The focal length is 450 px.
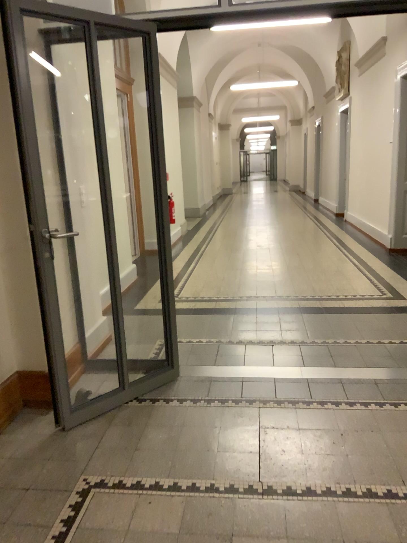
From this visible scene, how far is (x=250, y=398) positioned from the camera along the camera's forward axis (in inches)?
103

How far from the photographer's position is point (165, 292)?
9.34 ft

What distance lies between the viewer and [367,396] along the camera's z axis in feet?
8.52

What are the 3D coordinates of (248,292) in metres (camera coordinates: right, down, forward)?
(0.47, 0.28, 4.72)

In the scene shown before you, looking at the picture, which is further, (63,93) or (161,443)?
(63,93)

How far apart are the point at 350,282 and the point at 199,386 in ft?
8.90

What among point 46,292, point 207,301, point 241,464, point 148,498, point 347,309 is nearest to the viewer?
point 148,498

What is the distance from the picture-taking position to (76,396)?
247cm

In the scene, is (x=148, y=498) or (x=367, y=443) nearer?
(x=148, y=498)

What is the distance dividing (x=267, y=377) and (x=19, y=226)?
5.67 ft

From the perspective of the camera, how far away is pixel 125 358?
3.06 m

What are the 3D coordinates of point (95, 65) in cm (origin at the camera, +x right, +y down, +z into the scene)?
(-62, -116, 264)

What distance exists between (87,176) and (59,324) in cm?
138

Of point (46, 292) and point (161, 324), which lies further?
point (161, 324)

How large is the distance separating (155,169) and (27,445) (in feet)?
5.34

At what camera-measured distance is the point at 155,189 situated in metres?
2.69

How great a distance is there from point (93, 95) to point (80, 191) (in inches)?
29.4

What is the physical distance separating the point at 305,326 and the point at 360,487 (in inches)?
76.1

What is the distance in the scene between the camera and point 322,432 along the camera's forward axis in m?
2.27

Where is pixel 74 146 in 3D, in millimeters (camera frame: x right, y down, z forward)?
(-878, -814, 3107)

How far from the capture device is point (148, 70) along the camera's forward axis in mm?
2555

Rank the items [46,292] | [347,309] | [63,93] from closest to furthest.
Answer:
[46,292]
[63,93]
[347,309]

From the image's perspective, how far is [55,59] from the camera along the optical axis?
305 centimetres
